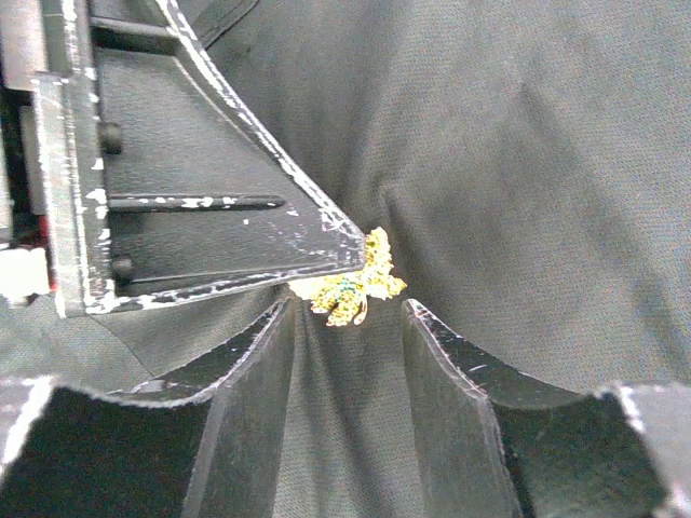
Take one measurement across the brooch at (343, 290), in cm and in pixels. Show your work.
Actual size ≈ 4.0 cm
Opposite edges: (312, 311), (391, 260)
Size in the image = sqrt((391 - 312)^2 + (311 - 260)^2) = 94 px
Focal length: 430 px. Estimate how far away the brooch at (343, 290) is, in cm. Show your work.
Distance from the camera = focal length * actual size / size in the image = 430 * 4.0 / 94 = 18.3 cm
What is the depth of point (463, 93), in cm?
18.5
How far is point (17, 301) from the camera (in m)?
0.098
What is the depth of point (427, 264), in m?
0.182
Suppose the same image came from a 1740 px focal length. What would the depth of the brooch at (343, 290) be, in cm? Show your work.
Distance from the camera = focal length * actual size / size in the image = 1740 * 4.0 / 94 = 74.0 cm
